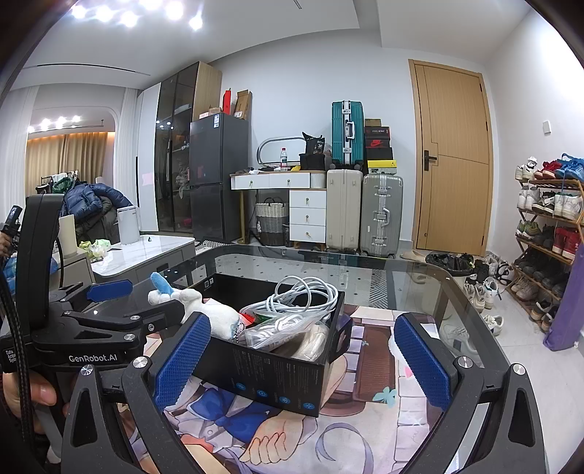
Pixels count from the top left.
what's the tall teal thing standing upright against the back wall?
a suitcase
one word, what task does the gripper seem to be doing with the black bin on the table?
sorting
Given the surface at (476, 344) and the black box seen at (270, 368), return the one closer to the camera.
the black box seen at (270, 368)
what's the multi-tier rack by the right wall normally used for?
storing shoes
